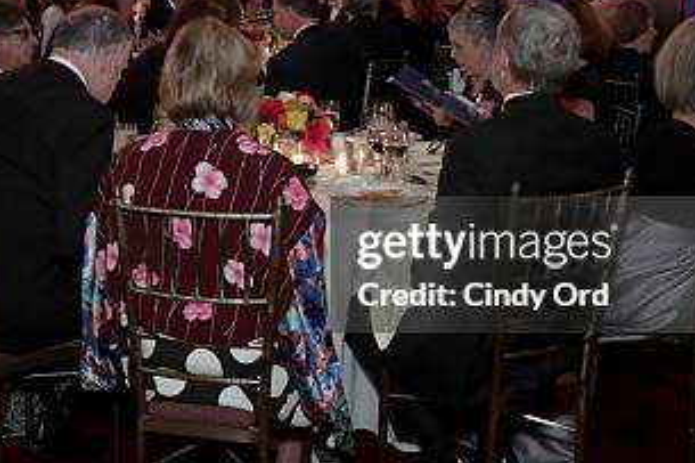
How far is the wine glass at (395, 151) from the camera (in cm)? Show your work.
Opposite edges: (393, 124), (393, 177)
True size ≈ 18.6 cm
Apparent size = 177 − 124 = 53 px
Focal length ≈ 1040 px
Distance from the camera = focal length × true size / apparent size = 1040 × 18.6 / 53 = 365.0 cm
